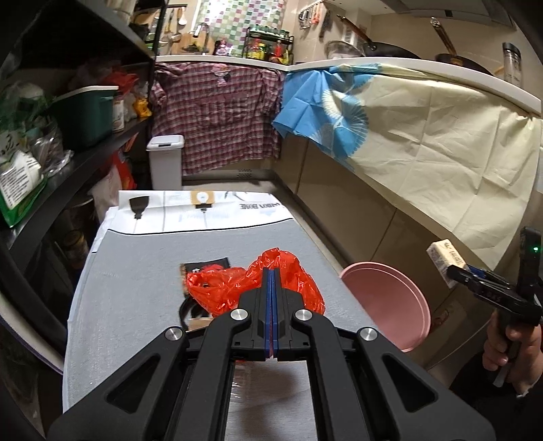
Out of the white lidded bin located at 165,161 and point 297,365, the one further from the camera is the white lidded bin located at 165,161.
Straight-line distance, the crumpled red plastic bag located at 224,288 to the grey table located at 143,271: 25.4cm.
Weighing point 98,251 against the crumpled red plastic bag located at 224,288 for camera distance, the nearer is the crumpled red plastic bag located at 224,288.
The camera sees the grey table located at 143,271 at a depth of 29.8cm.
Point 195,241 is at a depth of 39.2cm.
In terms of distance to the camera, between point 255,169 and point 199,214 the larger belongs to point 255,169.
